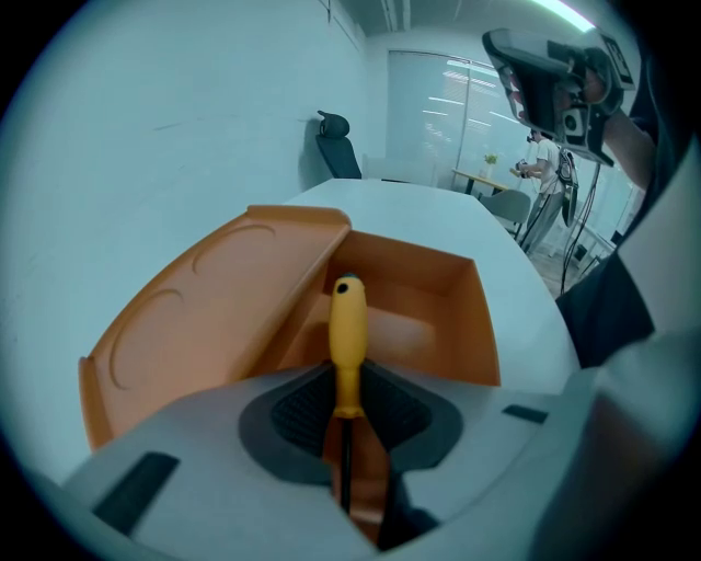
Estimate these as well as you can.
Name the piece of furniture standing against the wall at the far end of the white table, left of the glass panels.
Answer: It is a dark office chair with a headrest.
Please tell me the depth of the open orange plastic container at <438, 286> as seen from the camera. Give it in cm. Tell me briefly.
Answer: Somewhere near 16.0 cm.
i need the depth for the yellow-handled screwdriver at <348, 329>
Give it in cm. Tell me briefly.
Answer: 10.4 cm from the camera.
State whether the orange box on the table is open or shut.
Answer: The orange box is open.
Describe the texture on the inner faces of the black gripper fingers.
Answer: Fine raised ridges or bumps
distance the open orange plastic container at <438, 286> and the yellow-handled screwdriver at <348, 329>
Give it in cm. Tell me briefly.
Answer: That's roughly 11.2 cm.
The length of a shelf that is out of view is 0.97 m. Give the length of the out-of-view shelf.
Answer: 0.97 m
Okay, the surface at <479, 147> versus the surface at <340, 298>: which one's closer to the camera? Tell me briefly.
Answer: It's the surface at <340, 298>.
